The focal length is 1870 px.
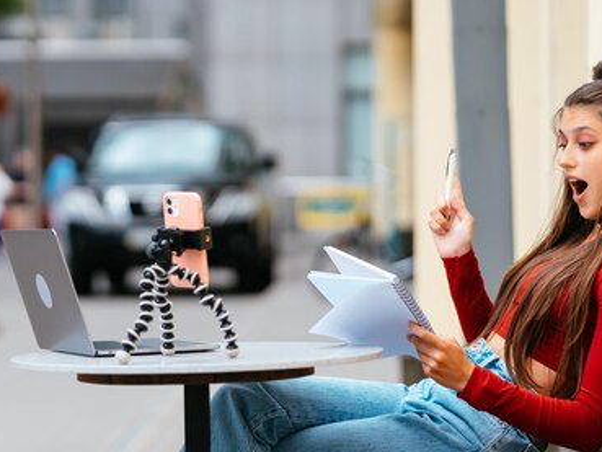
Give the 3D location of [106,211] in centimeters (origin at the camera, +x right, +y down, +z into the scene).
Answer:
(-215, -16, 2059)

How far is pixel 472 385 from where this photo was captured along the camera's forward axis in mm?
3866

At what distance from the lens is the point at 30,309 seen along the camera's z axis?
4.61 metres

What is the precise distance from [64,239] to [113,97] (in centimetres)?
2633

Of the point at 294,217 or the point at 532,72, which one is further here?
the point at 294,217

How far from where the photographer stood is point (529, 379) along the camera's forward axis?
4.25m

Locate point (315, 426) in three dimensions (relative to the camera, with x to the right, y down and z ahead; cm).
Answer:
(3, 47, 440)

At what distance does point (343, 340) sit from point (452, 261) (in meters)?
0.46

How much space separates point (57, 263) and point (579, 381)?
1.20 metres

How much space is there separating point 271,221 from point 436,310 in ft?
47.7

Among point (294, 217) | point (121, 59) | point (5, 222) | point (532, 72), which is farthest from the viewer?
point (121, 59)

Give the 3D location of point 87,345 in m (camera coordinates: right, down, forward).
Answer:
(-0.50, 0.28, 4.33)

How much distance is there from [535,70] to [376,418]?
3798 mm

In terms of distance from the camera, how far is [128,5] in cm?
6804

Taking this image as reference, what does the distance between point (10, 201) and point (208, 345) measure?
26362mm

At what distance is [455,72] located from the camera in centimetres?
645

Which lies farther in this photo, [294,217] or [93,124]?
[93,124]

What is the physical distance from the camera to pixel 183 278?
14.7ft

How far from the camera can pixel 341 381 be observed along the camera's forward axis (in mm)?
4598

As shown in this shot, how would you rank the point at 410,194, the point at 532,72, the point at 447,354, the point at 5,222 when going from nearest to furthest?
1. the point at 447,354
2. the point at 532,72
3. the point at 410,194
4. the point at 5,222

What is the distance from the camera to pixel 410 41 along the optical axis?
1119 inches

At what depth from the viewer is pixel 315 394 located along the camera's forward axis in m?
4.45

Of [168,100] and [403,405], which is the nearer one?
[403,405]
